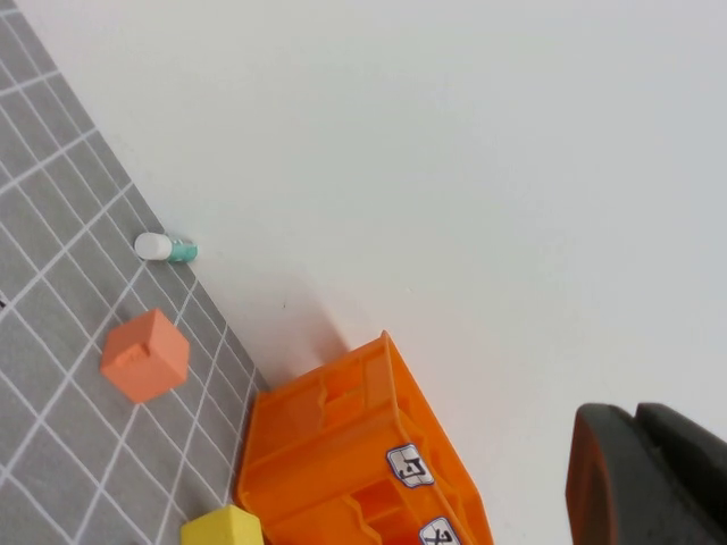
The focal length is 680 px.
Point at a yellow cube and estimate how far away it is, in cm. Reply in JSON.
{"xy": [228, 525], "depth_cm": 39.3}
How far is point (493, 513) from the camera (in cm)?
72.3
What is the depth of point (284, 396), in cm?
56.4
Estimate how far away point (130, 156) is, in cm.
56.2
